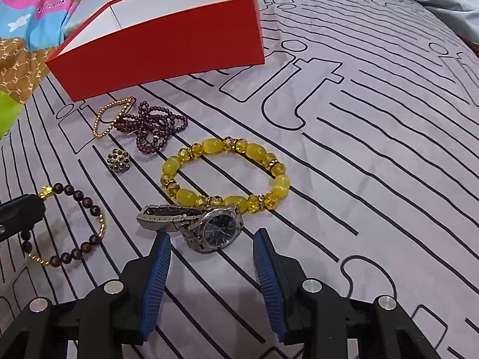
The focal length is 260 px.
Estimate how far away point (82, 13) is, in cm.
44.3
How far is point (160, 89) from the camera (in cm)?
23.5
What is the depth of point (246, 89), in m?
0.204
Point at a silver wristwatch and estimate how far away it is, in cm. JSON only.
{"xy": [211, 229], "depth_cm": 13.3}
